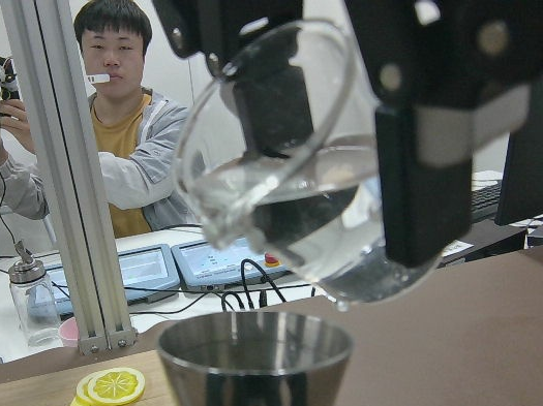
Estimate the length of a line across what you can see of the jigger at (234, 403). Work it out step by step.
Actual size ~ 4.8 cm
Edges: (175, 403), (334, 403)
Size in pixels = 334 - 175 = 159 px
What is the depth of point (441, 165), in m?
0.105
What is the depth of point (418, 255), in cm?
11.9
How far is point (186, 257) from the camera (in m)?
1.025
